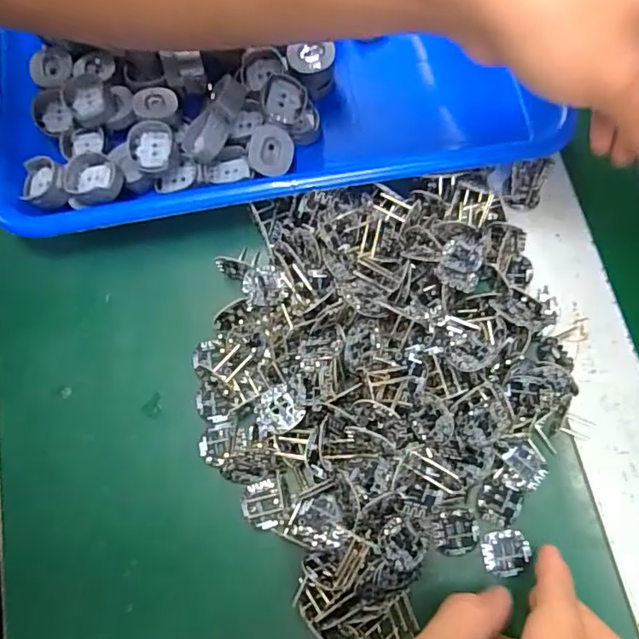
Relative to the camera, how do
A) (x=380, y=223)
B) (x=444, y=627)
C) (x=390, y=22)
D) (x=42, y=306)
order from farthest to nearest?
(x=42, y=306), (x=380, y=223), (x=390, y=22), (x=444, y=627)

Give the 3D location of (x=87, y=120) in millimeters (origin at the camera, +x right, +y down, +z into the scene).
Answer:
(-132, -114, 347)

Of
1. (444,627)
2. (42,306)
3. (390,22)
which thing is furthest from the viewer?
(42,306)

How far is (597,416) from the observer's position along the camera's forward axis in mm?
279

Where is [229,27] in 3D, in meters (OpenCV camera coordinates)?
(-0.040, -0.136, 0.277)

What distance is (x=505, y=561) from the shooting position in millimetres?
261

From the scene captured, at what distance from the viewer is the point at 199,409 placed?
0.30 meters

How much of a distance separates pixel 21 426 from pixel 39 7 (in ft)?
0.67

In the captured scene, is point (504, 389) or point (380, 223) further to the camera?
point (380, 223)

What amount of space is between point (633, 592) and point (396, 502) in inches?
5.00

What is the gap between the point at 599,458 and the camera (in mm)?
272

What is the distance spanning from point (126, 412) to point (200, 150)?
0.500 ft

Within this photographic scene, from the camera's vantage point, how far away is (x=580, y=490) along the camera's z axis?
0.880 feet

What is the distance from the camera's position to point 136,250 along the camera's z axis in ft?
1.13

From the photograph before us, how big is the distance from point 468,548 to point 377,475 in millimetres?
64

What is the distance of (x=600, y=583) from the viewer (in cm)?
25.2

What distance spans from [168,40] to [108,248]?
0.394 ft

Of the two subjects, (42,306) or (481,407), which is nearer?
(481,407)

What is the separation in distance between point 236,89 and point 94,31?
0.267ft

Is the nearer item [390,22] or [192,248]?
[390,22]

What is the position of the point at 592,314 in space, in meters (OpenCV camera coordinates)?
(0.155, -0.003, 0.300)

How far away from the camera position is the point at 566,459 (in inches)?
10.73

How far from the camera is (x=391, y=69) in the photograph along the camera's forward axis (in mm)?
383
